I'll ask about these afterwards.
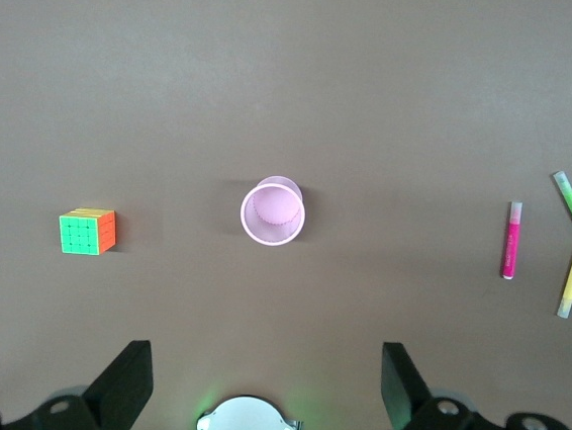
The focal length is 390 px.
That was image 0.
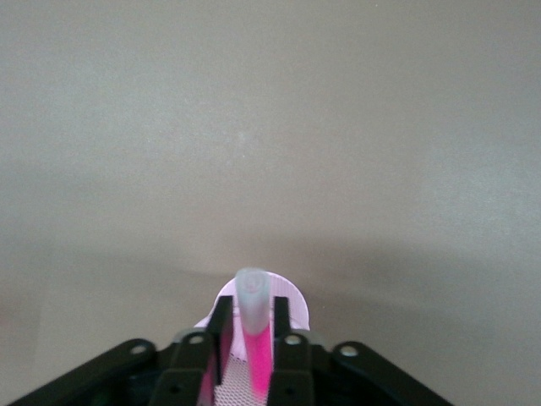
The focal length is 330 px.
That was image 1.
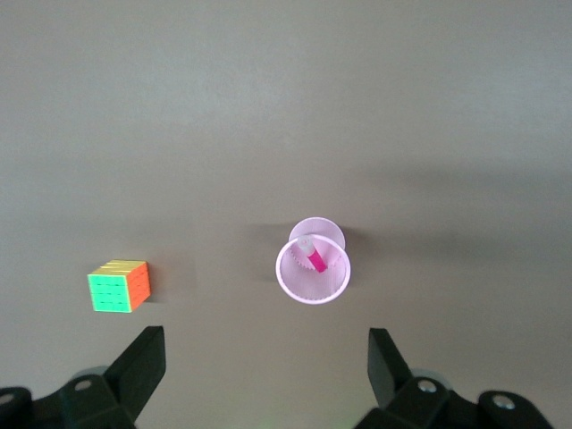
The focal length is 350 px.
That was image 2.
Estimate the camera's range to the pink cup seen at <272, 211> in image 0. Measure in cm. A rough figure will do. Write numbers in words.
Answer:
sixty-four centimetres
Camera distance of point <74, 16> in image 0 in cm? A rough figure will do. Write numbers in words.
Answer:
sixty centimetres
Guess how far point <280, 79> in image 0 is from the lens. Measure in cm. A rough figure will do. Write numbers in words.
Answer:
sixty centimetres
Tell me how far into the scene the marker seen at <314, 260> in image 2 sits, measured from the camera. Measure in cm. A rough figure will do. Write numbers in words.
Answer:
forty-seven centimetres
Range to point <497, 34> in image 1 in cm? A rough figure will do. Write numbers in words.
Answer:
twenty-six centimetres
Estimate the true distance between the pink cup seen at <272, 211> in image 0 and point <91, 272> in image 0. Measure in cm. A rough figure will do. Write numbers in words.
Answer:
thirty-four centimetres
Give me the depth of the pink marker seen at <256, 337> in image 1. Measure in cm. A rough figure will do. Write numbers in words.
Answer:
fifteen centimetres
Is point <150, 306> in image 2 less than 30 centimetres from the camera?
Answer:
no
